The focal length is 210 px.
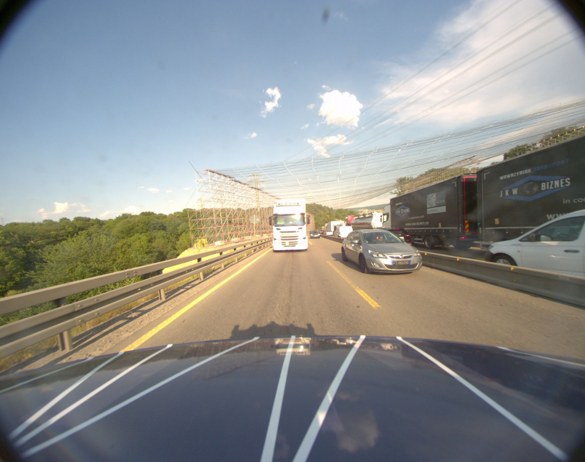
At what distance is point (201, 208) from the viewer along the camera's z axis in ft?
143

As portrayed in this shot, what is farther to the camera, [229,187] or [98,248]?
[229,187]

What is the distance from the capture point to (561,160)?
6.42 m

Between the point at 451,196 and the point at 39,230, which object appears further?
the point at 39,230

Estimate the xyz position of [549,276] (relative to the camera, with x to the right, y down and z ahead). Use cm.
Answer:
(564, 94, 453)

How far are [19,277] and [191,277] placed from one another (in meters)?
87.3

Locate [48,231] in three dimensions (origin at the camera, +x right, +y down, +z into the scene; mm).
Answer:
(-95171, -755, 79844)

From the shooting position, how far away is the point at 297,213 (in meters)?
14.1

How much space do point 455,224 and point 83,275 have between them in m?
43.3

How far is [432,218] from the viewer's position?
40.7ft

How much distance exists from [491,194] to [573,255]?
569 cm

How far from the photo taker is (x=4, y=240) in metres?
59.8

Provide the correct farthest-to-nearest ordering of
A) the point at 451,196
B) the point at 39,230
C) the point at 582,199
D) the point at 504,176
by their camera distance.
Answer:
the point at 39,230
the point at 451,196
the point at 504,176
the point at 582,199

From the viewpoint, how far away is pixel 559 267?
4345mm

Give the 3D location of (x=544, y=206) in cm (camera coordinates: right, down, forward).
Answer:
(839, -91, 686)

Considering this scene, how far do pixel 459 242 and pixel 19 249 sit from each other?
105512 millimetres

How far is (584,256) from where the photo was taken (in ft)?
13.1

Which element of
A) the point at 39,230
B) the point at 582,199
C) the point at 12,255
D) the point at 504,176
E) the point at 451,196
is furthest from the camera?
the point at 39,230

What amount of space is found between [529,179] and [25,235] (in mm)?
114128

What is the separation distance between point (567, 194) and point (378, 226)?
17.6 m

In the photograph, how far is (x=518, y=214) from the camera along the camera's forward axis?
7705 mm

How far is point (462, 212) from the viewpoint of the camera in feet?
33.6

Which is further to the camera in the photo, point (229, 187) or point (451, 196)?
point (229, 187)
